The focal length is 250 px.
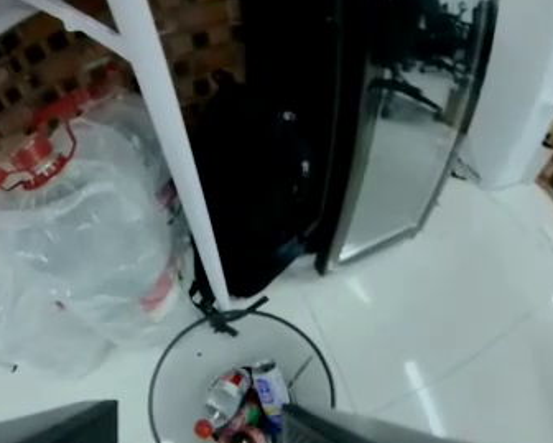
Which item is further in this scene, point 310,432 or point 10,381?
point 10,381

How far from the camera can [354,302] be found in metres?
0.63

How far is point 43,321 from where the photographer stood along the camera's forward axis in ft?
0.98

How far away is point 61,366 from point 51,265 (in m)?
0.35

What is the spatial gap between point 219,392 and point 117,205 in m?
0.38

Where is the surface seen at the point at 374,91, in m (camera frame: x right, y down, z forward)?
(0.147, -0.189, 0.367)

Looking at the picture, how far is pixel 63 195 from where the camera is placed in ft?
0.75

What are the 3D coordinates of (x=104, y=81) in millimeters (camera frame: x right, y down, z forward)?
(-411, -400, 538)

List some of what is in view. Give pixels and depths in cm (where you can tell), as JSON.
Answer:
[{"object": "bottles", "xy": [244, 415], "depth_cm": 36.9}, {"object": "bin", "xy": [153, 402]}, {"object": "tall black glass-door fridge", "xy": [325, 73]}]

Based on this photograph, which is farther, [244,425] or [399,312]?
[399,312]

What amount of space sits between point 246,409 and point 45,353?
0.43 m

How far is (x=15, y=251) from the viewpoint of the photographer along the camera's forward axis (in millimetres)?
195

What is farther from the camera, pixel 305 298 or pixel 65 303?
pixel 305 298

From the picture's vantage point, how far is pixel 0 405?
293mm

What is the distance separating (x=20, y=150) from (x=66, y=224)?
0.12 meters

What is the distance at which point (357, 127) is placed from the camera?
15.63 inches

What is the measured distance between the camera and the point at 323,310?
614mm

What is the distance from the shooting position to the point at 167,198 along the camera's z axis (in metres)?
0.53
